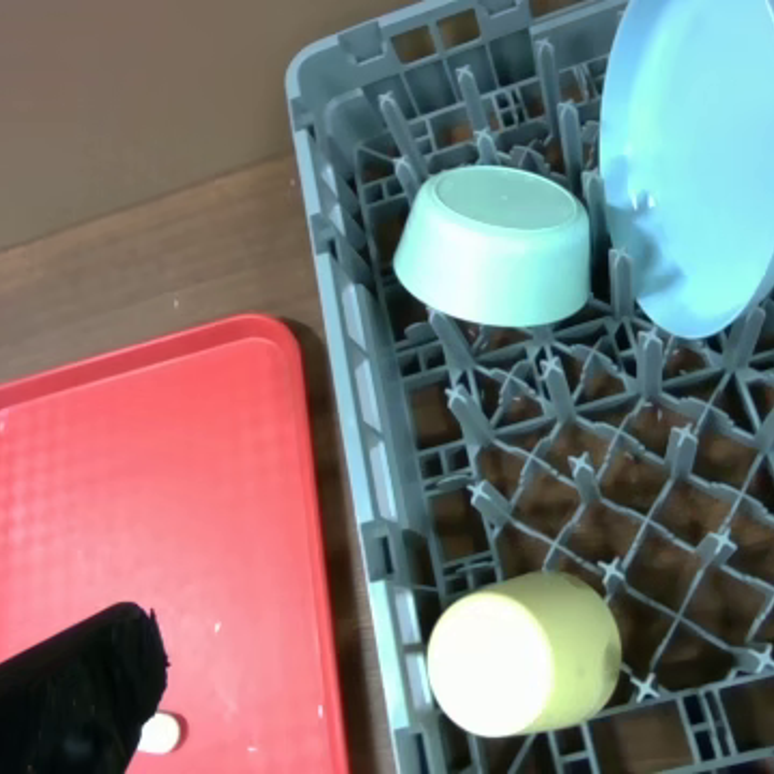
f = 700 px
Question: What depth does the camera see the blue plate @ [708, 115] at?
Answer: About 35.4 centimeters from the camera.

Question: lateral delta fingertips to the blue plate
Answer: About 11.2 centimeters to the right, I think.

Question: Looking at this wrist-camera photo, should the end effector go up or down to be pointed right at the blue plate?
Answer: Move up in the image.

